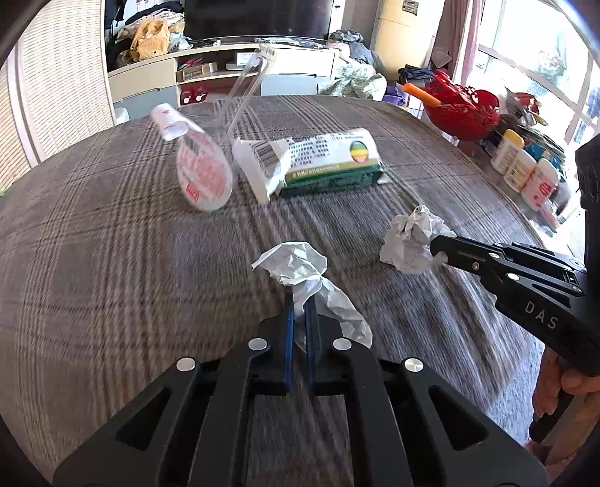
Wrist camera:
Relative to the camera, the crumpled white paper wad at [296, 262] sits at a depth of 123 millimetres.
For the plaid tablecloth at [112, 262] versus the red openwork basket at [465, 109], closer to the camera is the plaid tablecloth.
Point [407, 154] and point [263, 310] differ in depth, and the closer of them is point [263, 310].
